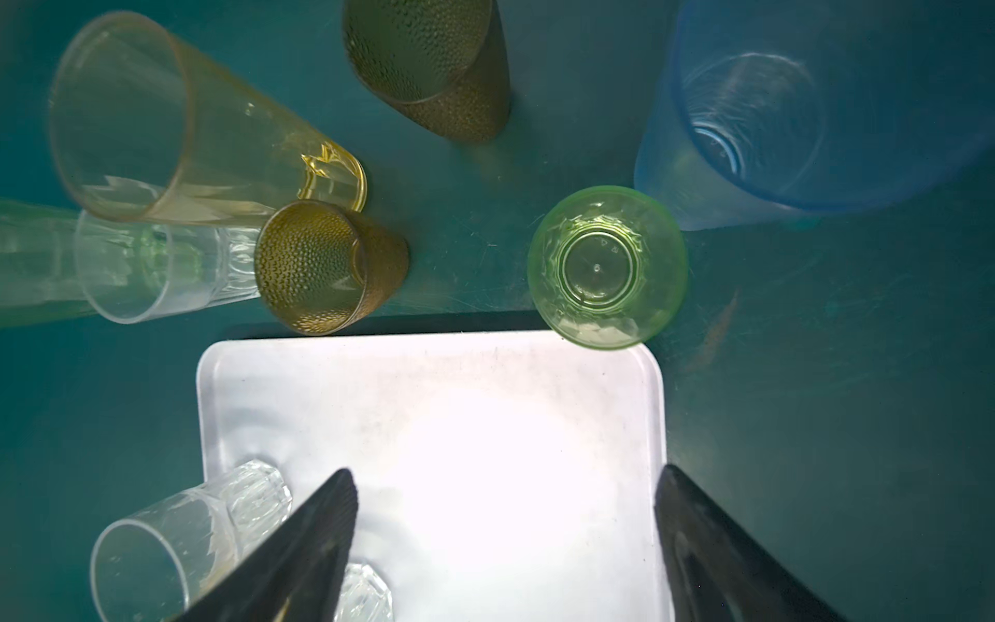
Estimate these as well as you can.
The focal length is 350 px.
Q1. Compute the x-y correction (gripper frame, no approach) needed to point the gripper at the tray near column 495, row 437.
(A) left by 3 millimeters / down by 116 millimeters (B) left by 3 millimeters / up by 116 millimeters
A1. (A) left by 3 millimeters / down by 116 millimeters

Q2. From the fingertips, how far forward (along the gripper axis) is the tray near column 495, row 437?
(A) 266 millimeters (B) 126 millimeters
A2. (B) 126 millimeters

